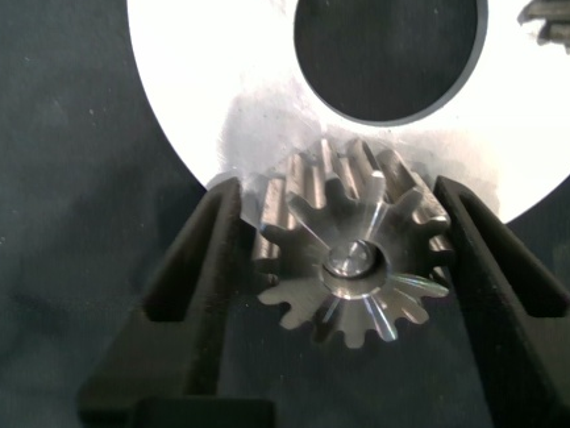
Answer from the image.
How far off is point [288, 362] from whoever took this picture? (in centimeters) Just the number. 16.8
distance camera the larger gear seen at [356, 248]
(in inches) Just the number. 4.2
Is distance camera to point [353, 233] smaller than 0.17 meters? Yes
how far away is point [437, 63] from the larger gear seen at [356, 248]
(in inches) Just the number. 2.2
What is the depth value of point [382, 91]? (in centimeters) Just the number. 12.1
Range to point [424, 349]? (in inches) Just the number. 6.4
